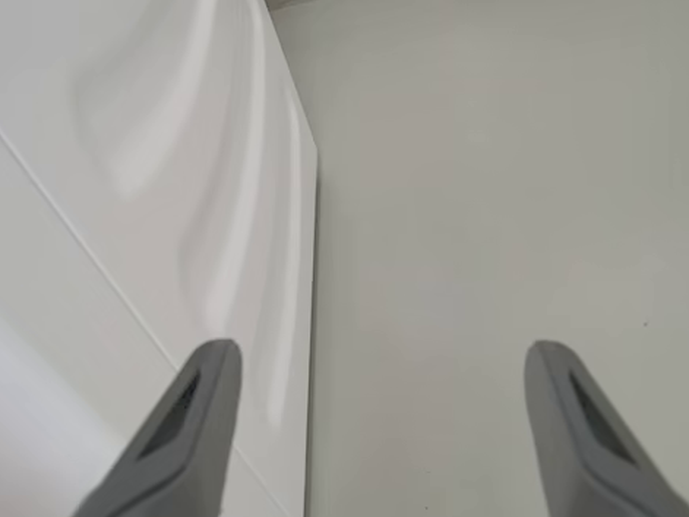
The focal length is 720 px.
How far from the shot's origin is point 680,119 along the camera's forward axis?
1.969 feet

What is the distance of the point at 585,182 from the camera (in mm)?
585

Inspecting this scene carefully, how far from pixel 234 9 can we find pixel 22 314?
0.34 meters

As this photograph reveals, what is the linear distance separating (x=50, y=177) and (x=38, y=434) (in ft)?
0.29

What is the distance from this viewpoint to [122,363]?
0.890ft

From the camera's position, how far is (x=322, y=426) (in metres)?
0.50

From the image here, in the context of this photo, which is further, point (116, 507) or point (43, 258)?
point (43, 258)

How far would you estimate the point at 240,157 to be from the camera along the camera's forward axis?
1.478 ft

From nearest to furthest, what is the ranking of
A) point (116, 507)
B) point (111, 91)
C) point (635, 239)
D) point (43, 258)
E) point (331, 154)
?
1. point (116, 507)
2. point (43, 258)
3. point (111, 91)
4. point (635, 239)
5. point (331, 154)

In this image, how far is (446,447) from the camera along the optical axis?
46.7cm

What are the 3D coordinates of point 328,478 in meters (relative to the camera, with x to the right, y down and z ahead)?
(-0.011, 0.145, 0.476)

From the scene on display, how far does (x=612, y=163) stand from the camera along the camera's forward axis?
589 mm

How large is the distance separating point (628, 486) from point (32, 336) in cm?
19.5

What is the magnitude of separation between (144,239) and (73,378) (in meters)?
0.08

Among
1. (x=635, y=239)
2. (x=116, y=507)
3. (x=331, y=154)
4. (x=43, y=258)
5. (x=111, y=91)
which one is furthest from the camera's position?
(x=331, y=154)

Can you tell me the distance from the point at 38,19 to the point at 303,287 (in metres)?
0.32

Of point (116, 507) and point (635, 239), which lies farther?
point (635, 239)

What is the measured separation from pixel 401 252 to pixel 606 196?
0.557ft

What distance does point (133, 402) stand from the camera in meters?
0.28

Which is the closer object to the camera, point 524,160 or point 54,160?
point 54,160

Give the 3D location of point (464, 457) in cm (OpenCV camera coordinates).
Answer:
(7.6, 12.7, 45.8)

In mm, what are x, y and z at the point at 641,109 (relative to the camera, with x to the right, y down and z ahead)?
(260, -131, 621)

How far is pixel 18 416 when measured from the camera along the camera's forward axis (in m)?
0.24
